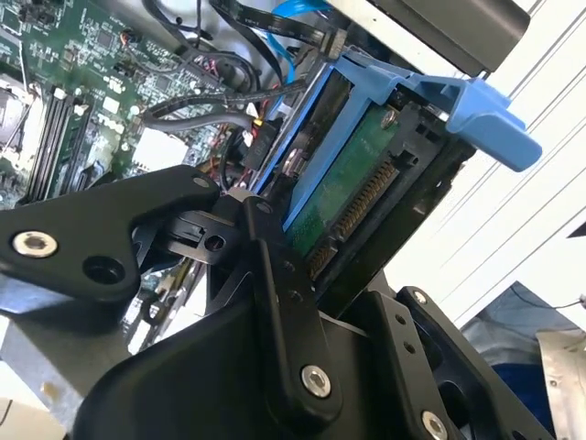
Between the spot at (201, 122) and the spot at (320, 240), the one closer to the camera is the spot at (320, 240).
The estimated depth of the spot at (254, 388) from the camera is 6.6 centimetres.
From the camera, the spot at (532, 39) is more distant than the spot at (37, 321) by 25.8 centimetres.
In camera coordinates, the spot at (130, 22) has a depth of 32.2 centimetres.
